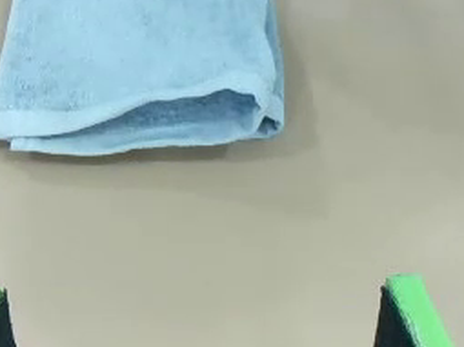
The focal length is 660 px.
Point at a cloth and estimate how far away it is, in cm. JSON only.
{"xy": [162, 60], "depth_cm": 42.5}
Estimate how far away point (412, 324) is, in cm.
11.4
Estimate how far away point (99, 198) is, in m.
0.377
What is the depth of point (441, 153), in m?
0.393
